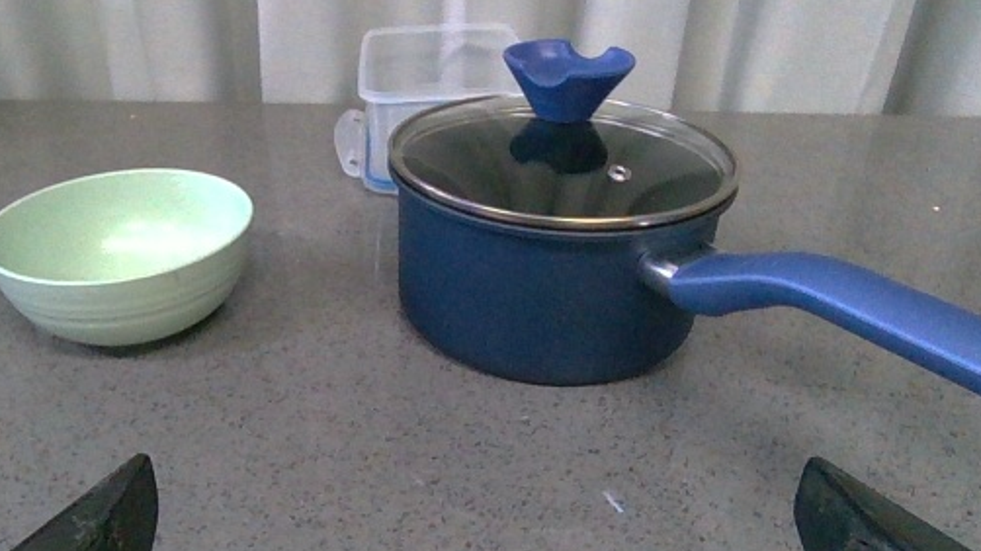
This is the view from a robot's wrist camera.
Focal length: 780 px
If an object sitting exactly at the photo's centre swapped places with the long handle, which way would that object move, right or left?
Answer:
right
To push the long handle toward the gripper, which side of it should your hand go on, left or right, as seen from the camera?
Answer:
right
